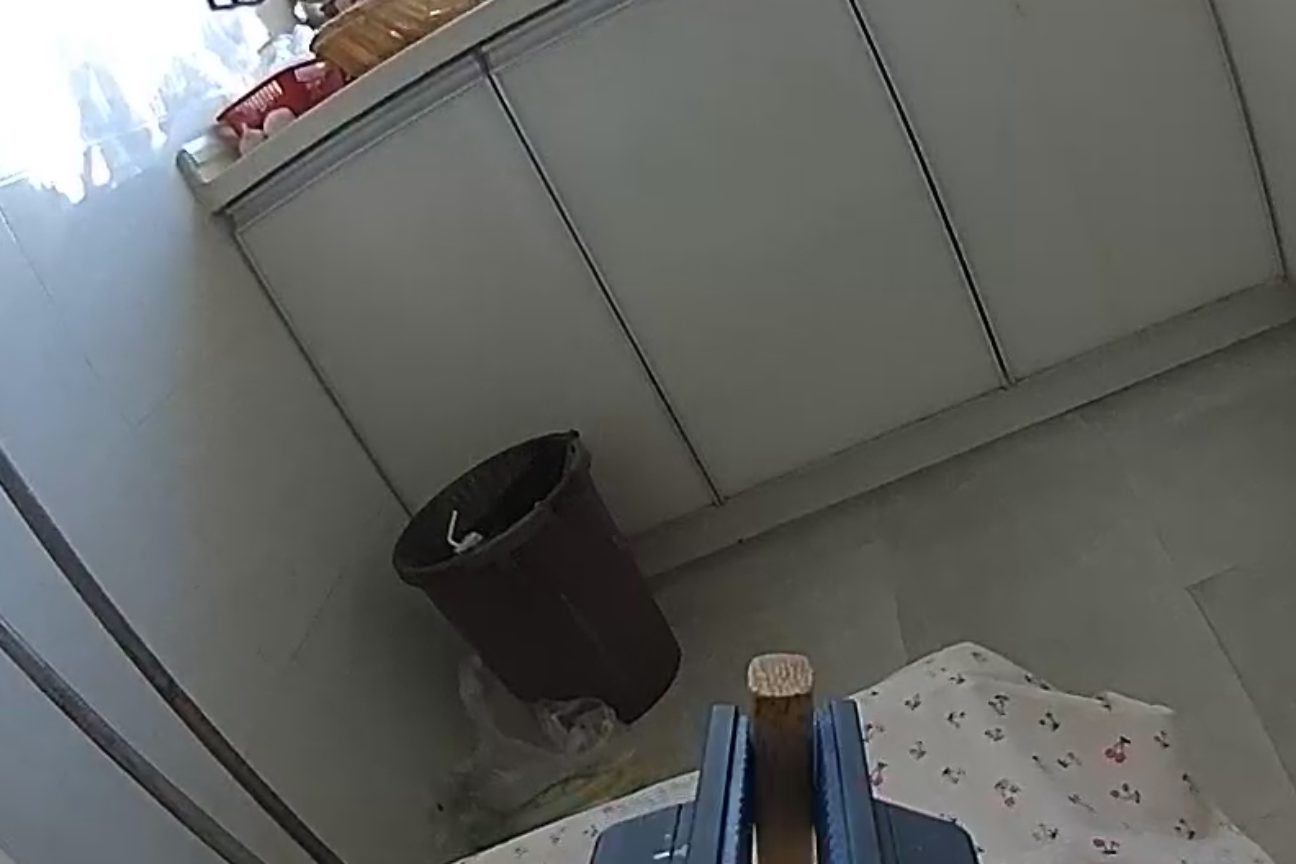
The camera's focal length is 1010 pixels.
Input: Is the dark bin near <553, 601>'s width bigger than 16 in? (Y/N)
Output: N.
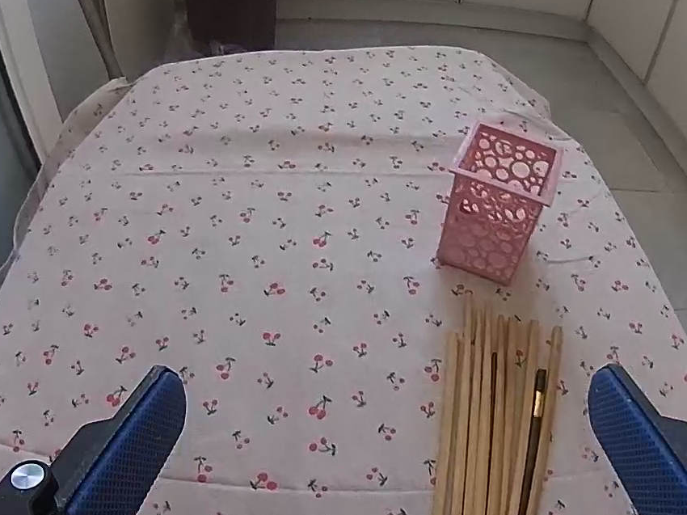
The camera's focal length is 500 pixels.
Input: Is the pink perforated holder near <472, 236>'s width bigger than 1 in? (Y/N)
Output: Y.
